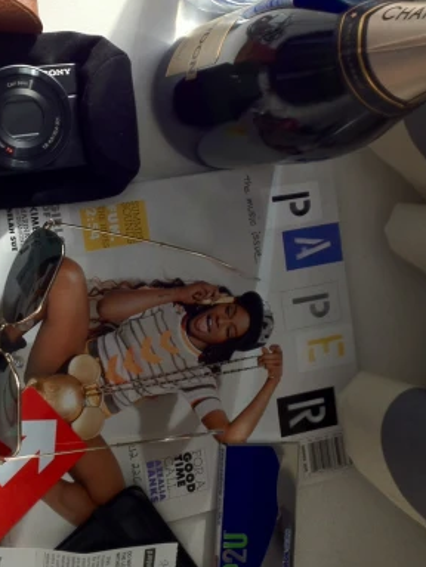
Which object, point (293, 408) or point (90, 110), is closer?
point (90, 110)

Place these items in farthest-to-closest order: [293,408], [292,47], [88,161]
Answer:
[293,408], [88,161], [292,47]

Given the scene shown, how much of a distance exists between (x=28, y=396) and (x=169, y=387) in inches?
5.0

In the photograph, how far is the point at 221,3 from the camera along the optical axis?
2.31 feet

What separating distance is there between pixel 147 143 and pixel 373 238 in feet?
0.84

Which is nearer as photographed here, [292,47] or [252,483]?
[292,47]

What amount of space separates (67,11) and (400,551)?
2.00ft

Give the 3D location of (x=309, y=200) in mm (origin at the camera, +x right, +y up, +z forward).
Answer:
(92, 81, 792)

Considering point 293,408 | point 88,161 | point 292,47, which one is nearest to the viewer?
point 292,47

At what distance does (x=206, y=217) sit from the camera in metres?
0.74

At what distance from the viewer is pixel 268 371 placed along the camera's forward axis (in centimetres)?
77

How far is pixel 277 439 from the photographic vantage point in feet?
2.56

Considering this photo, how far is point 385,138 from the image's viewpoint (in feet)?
2.56

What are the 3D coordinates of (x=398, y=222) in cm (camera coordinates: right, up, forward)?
(18, 6, 81)

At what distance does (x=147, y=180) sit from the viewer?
0.72m

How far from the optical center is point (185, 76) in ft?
2.17

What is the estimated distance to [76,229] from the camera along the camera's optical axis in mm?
694

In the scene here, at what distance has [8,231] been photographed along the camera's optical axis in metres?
0.68

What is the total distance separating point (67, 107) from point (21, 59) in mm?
66

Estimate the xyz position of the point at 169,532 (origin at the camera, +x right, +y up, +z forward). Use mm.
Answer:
(-39, -215, 735)

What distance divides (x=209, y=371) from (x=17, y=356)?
0.17 metres

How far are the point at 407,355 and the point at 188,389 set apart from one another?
0.25m
